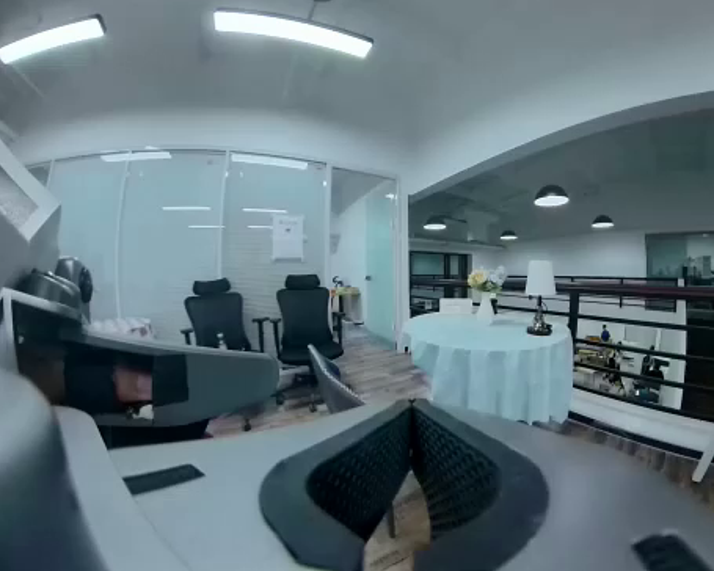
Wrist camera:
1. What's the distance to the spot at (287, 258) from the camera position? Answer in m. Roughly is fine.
It's about 2.5 m away.
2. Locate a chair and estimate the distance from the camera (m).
(328, 383), 0.7 m
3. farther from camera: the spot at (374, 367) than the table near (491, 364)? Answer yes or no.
yes
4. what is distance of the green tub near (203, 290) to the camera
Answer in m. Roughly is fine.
I can't tell, because I don't see any green tub.
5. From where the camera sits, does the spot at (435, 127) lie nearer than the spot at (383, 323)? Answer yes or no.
yes
